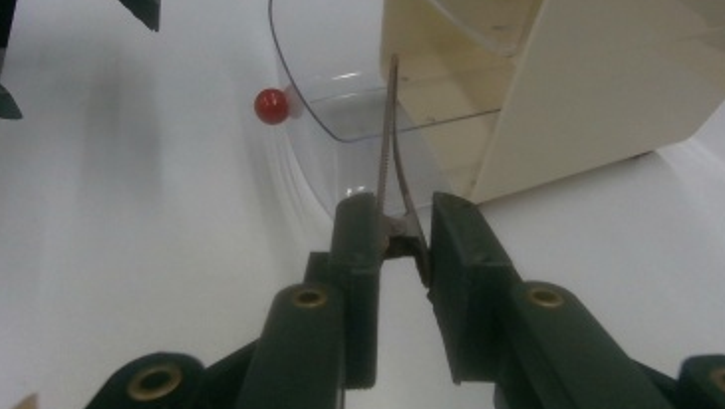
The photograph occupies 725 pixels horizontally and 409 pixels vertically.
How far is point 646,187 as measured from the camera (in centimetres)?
26.0

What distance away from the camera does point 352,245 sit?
82 millimetres

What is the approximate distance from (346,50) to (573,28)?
5.98 inches

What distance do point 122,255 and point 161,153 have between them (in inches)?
2.79

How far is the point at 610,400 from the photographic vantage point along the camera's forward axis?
4.9 centimetres

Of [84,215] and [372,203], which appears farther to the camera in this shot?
[84,215]

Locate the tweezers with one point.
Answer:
(390, 141)

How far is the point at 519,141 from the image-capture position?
19.5 cm

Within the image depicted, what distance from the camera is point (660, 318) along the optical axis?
0.688 feet

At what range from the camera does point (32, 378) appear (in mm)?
185

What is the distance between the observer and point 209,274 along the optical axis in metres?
0.217

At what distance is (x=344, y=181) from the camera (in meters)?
0.188

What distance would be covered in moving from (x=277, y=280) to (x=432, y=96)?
0.152 m

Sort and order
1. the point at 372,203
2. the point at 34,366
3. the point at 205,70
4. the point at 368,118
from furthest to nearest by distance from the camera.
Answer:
1. the point at 205,70
2. the point at 368,118
3. the point at 34,366
4. the point at 372,203

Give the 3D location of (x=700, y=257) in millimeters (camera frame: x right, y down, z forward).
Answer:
(183, 28, 231)

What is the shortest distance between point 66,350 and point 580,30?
24.9cm

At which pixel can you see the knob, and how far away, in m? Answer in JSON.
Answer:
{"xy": [271, 106], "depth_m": 0.206}

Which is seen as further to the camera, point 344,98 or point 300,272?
point 344,98

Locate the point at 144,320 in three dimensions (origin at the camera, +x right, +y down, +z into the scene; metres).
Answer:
(-0.102, 0.054, 0.202)
